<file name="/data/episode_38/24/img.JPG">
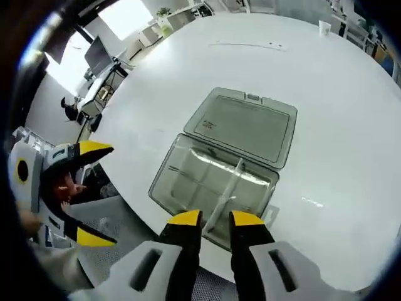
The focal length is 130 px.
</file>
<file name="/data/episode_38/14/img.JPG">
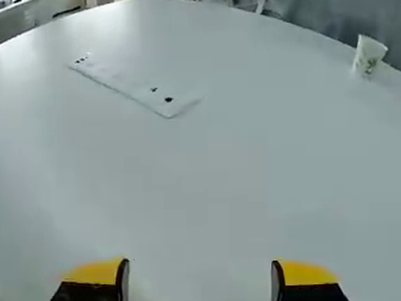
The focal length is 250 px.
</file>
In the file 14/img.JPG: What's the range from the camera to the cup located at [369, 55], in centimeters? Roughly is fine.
41
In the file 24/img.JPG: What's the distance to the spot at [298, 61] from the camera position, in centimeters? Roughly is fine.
24
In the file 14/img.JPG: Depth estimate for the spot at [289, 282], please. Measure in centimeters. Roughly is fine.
8
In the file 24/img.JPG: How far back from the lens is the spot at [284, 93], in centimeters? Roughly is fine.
23
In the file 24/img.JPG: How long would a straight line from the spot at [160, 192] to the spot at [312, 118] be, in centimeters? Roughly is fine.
32
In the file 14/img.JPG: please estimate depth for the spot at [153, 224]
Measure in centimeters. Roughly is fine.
19
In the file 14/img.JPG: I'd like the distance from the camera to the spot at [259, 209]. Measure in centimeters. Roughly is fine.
21
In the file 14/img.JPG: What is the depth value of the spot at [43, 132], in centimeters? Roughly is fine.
27
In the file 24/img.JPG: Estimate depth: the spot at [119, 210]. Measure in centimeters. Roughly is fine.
24
